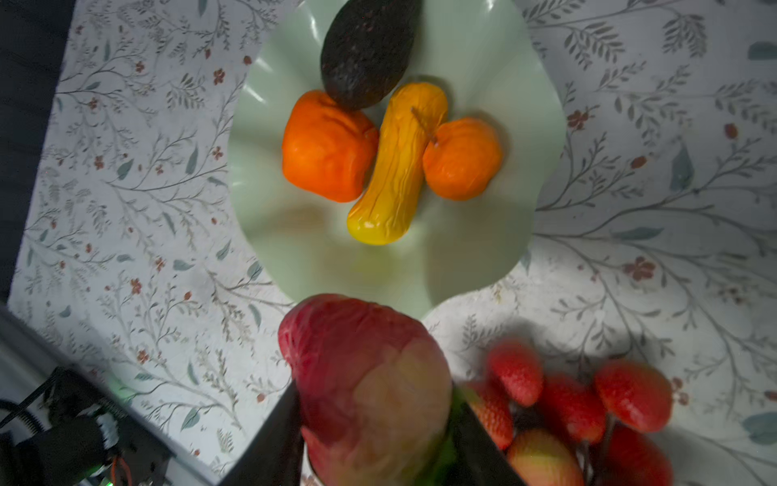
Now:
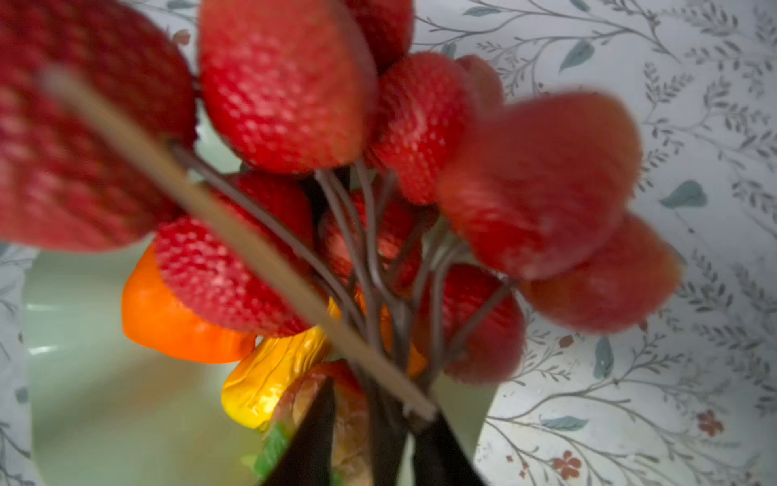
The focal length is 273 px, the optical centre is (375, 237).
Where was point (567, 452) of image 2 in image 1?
[640, 258]
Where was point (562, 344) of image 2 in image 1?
[634, 165]
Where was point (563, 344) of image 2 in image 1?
[635, 165]
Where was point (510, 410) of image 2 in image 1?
[579, 228]
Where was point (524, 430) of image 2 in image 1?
[594, 243]
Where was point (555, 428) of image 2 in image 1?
[627, 239]
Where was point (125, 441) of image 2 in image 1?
[293, 250]
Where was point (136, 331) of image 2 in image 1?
[292, 170]
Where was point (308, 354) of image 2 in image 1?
[402, 176]
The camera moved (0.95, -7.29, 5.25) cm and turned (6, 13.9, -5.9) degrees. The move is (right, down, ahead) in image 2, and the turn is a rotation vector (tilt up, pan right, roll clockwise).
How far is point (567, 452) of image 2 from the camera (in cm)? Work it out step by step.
Match in image 1: (640, 258)
Lens distortion: small, but non-square pixels can throw off triangulation
Depth by eye: about 16.8 cm
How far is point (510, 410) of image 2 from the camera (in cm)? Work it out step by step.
Match in image 1: (579, 228)
Lens distortion: small, but non-square pixels can throw off triangulation
Depth by eye: about 17.2 cm
